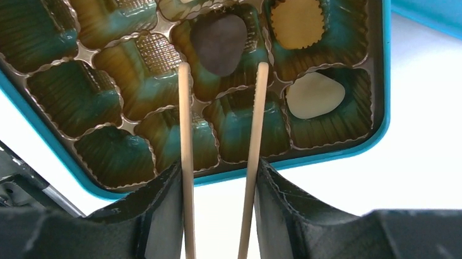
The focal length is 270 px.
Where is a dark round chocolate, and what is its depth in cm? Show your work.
Pixel: (219, 34)
Edge pixels: (207, 69), (225, 14)
Size in pixels = √((225 − 207)² + (69 − 14)²) = 58 px
Physical size ≈ 2.9 cm
Depth = focal length × physical size / size in pixels = 270 × 2.9 / 58 = 13.5 cm
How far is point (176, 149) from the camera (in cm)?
18.8
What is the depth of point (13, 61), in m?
0.137
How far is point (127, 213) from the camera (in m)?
0.073
